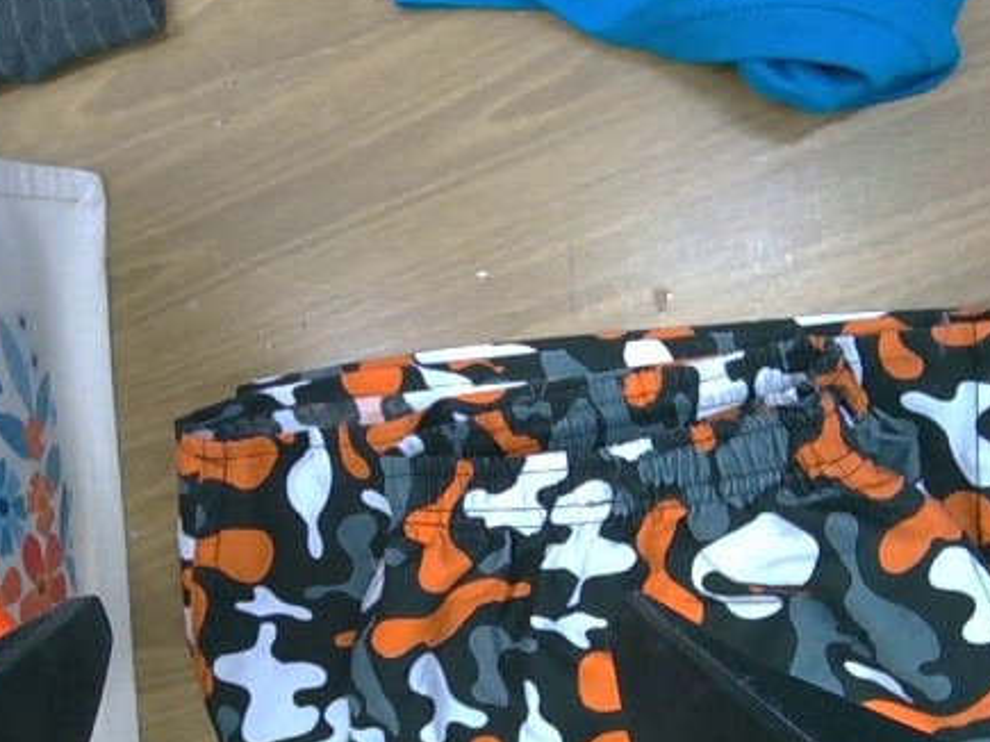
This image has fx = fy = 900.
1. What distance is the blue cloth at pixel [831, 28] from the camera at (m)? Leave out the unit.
0.267
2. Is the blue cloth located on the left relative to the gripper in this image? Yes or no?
No
